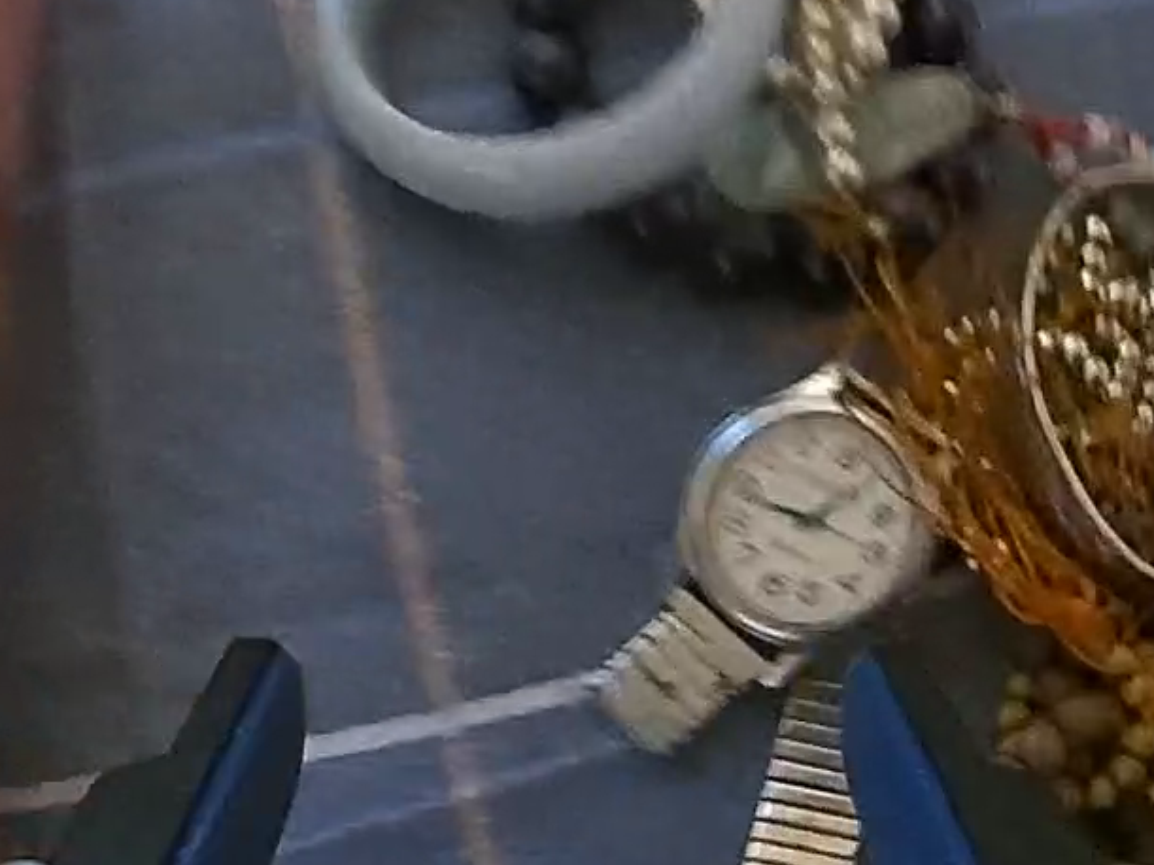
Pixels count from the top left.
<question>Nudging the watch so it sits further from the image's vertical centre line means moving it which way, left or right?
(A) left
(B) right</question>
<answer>(B) right</answer>
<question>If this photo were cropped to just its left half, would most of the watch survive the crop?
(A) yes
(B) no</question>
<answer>(B) no</answer>
